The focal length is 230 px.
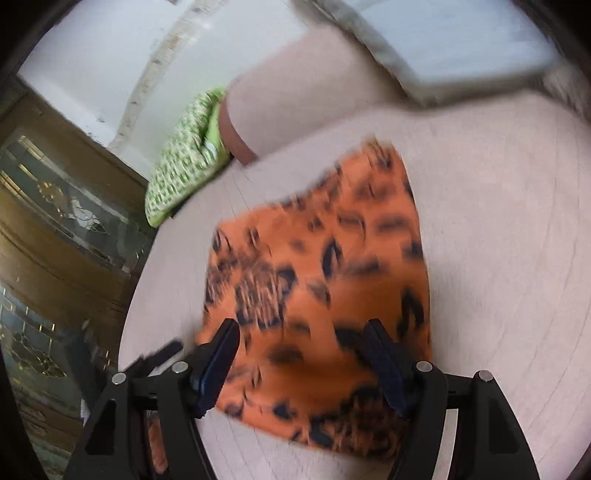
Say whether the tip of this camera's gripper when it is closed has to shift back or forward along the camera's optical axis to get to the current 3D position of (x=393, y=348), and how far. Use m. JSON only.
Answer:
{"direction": "back", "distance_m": 0.046}

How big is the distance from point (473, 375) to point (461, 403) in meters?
0.071

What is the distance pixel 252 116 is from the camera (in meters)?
0.502

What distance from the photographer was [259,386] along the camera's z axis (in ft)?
0.470

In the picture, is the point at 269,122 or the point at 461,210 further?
the point at 269,122

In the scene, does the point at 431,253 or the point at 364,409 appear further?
the point at 431,253

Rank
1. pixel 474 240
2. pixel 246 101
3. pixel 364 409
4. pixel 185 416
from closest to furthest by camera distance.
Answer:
1. pixel 185 416
2. pixel 364 409
3. pixel 474 240
4. pixel 246 101

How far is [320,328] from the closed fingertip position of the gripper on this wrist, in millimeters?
23

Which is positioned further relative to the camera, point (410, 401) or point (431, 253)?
point (431, 253)

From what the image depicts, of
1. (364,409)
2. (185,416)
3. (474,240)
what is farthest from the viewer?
(474,240)

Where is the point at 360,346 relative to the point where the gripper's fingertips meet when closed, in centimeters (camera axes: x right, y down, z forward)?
(3.6, 1.7, -0.8)

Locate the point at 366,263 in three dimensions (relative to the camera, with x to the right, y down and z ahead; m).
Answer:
(0.046, 0.006, 0.147)

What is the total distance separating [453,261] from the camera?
0.482 feet

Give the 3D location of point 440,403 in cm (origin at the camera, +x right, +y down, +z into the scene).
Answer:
(4.4, 4.6, 4.9)

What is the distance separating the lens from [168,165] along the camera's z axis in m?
0.658

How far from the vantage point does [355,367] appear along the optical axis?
0.118 metres

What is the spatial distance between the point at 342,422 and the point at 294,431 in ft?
0.116

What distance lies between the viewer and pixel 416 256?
132 mm

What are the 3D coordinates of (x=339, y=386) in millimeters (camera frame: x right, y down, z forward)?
(25, 78, 117)

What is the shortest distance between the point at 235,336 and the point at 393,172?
0.176 meters

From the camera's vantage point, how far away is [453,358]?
113 mm

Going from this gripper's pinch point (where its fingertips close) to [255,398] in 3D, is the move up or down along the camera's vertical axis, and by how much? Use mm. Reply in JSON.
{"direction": "down", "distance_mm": 67}

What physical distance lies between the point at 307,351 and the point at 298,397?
0.032 meters

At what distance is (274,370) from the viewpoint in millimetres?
145

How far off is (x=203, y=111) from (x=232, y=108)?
0.146 metres

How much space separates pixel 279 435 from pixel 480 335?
0.154 meters

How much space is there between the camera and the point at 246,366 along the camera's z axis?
0.162 metres
